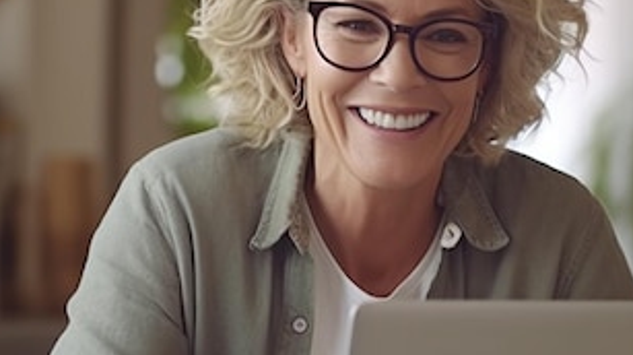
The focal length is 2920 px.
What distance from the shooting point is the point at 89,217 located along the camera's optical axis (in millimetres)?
6564

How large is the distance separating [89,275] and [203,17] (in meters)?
0.44

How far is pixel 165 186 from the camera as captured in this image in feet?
10.0

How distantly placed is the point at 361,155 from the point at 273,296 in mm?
175

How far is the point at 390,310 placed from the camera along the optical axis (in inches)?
85.3

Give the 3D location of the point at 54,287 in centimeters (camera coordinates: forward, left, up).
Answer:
(646, 58, -24)

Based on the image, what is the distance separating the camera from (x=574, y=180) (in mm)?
3351

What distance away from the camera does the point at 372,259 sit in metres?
3.23

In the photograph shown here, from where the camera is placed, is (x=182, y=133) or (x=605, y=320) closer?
(x=605, y=320)

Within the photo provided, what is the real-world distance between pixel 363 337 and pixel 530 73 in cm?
110

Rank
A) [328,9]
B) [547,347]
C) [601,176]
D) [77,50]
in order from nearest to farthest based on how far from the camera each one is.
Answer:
[547,347]
[328,9]
[77,50]
[601,176]

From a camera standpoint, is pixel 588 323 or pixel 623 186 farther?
pixel 623 186

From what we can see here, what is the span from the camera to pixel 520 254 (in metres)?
3.21

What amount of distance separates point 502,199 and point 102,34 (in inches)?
161

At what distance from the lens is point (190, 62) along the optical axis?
7717mm

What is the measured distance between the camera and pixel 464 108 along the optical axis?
310cm

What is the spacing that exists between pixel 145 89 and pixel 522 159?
165 inches

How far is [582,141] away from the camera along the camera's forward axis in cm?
1022

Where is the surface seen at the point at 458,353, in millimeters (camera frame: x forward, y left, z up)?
(2223, -108, -134)

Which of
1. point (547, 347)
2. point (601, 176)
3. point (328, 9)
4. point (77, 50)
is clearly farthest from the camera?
point (601, 176)

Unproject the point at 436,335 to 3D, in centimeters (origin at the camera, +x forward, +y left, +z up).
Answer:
(220, -9, -12)

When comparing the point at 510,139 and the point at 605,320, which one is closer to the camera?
the point at 605,320

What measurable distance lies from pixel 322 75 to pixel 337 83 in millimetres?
22
